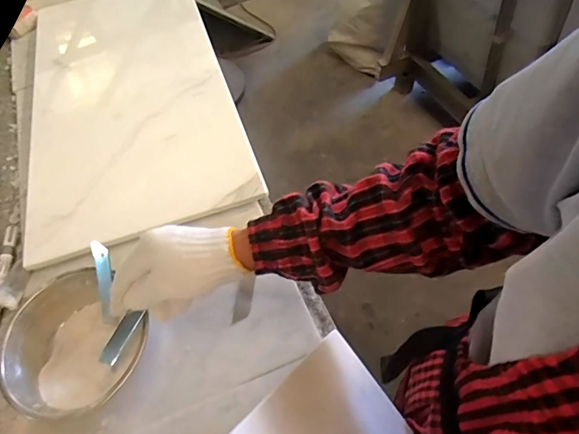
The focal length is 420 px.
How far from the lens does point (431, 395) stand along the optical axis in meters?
0.414

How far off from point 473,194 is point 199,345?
313mm

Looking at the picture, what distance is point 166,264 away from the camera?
0.371m

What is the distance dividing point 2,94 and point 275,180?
889 millimetres

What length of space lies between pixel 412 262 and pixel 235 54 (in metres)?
2.136

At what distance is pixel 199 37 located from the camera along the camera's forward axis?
0.723m

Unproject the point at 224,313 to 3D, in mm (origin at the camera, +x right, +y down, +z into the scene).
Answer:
(-73, 107, 473)

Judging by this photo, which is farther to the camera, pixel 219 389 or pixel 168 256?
pixel 219 389

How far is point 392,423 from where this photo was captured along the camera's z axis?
1.336 feet

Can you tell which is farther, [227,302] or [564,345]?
[227,302]

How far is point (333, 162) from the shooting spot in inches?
59.67

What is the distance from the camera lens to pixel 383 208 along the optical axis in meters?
0.346

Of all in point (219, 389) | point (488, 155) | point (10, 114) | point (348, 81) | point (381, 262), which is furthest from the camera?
point (348, 81)

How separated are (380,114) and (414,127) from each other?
0.232m

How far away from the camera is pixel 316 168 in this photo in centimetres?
148.8

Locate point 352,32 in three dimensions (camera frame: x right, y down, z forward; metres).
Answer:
(0.302, -0.885, 2.023)

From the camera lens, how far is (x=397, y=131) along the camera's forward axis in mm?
1597

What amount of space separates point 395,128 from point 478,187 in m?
1.393

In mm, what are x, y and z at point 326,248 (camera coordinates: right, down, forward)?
(31, 26, 362)

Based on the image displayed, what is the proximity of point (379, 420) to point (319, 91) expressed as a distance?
1.755m

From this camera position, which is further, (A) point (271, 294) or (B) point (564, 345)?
(A) point (271, 294)

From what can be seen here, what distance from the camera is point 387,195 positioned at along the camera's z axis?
342 millimetres

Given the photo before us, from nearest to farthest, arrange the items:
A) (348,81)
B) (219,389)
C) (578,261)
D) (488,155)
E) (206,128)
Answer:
(578,261)
(488,155)
(219,389)
(206,128)
(348,81)
